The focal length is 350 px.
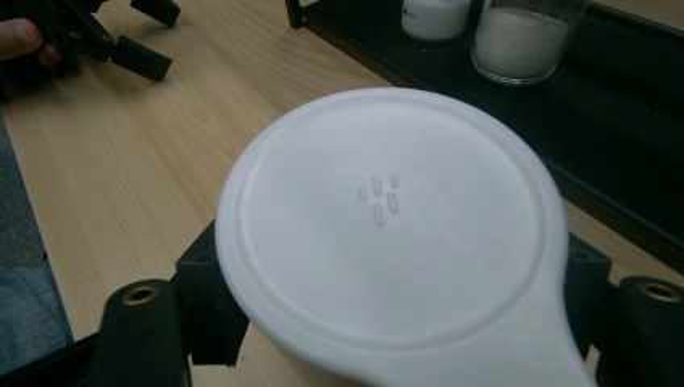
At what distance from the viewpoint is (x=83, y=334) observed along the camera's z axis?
17.9 centimetres

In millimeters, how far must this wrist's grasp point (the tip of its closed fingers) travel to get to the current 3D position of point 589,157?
174

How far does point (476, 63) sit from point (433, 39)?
0.053 m

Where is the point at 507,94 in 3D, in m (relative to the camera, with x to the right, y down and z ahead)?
(0.118, -0.071, 0.247)

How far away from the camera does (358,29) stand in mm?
310

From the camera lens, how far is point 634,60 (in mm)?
262

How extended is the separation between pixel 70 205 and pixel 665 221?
35.1 cm

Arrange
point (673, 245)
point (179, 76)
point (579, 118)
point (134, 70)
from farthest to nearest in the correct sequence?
point (179, 76) → point (134, 70) → point (579, 118) → point (673, 245)

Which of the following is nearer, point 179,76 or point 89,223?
point 89,223

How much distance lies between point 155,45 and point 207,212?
0.221 m

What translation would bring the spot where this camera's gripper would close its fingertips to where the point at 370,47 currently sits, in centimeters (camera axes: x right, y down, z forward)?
(1.6, -13.1, 18.0)

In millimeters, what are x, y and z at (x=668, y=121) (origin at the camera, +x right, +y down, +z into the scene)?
(210, -47, 223)

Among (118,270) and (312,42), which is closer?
(118,270)

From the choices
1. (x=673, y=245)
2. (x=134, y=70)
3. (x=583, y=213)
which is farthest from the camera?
(x=134, y=70)

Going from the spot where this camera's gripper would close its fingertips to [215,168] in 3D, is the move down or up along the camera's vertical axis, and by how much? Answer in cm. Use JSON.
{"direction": "up", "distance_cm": 2.6}

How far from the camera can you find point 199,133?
0.263m

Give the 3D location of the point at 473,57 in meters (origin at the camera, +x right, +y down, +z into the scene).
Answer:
(0.098, -0.101, 0.257)

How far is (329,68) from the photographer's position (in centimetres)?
30.1

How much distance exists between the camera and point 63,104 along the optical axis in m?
0.295

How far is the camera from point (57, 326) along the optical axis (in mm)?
237

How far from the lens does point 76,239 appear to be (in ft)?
0.699

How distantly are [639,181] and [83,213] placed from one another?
33.7cm

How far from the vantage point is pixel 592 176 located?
20.1cm

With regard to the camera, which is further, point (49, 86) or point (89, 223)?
point (49, 86)

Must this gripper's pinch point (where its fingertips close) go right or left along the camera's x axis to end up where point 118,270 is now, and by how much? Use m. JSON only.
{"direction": "left", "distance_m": 0.136}

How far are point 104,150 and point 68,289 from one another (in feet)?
0.357

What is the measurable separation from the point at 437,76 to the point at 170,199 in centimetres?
21.0
